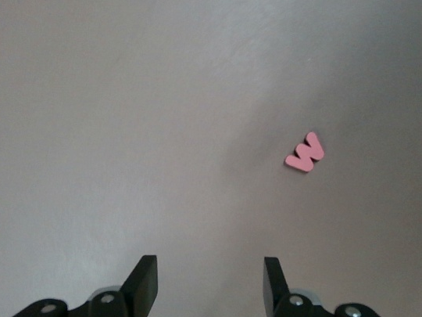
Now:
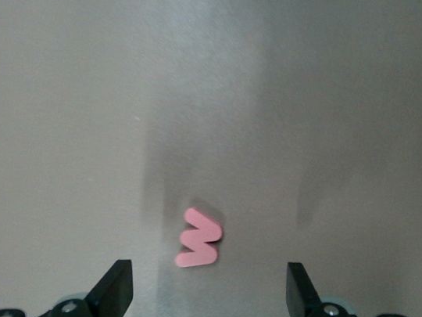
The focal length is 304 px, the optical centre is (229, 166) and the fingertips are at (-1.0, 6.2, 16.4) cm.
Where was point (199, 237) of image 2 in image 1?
[308, 151]
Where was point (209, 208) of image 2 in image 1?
[321, 137]
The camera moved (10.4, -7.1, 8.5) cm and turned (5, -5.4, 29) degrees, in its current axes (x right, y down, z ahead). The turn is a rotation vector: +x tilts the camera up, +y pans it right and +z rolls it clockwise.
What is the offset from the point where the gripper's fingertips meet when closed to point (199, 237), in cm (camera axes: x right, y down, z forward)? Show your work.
Same point in image 1: (308, 151)
Lens distortion: small
Without the rotation = (308, 151) rotated by (-5, 5.4, -29) degrees = (327, 132)
Disparity in x = 327 - 199 = 128 px
Pixels from centre = 327 - 229 = 98 px
Depth = (focal length * move right - pixels from centre * move ahead) / disparity = (304 * 10.4 - 98 * 8.5) / 128 = (3161.6 - 833) / 128 = 2328.6 / 128 = 18.2 cm
Right of the camera = (x - centre x) * depth / focal length = (199 - 229) * 18.2 / 304 = -1.8 cm
Down from the camera = (y - centre y) * depth / focal length = (237 - 166) * 18.2 / 304 = 4.3 cm
From the fingertips = (right, down, depth) - fingertips = (-1.8, 4.3, 18.2) - (-1.0, 6.2, 16.4) = (-0.8, -1.9, 1.8) cm
Between the fingers? no
